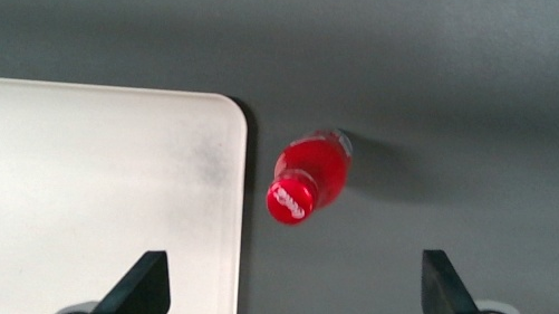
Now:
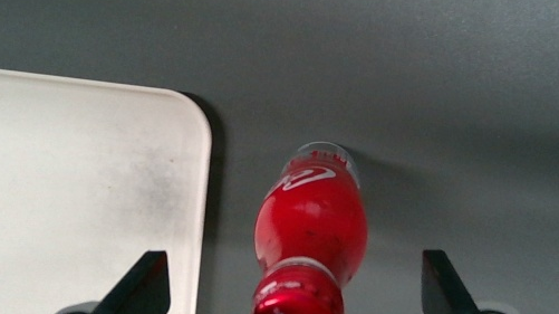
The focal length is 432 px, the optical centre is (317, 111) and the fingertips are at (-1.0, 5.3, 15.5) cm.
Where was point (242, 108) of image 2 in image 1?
[269, 106]
